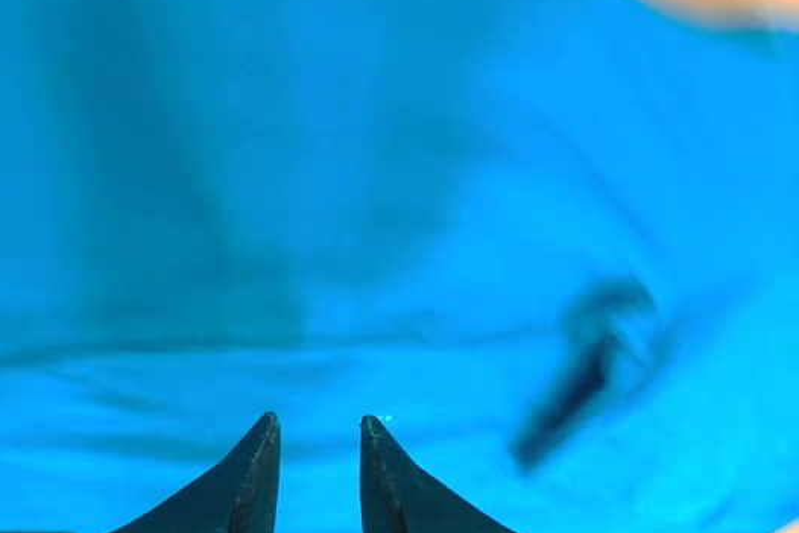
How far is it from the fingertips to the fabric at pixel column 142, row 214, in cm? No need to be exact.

7

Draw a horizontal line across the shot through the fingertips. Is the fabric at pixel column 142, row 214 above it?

yes

